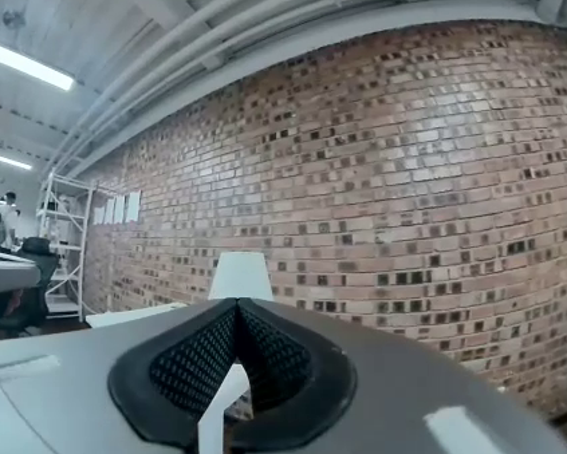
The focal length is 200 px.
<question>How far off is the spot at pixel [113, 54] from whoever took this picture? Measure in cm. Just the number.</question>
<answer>109.5</answer>
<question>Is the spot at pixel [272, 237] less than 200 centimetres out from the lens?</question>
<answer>Yes</answer>
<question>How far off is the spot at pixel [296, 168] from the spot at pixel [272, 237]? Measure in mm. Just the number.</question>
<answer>382</answer>
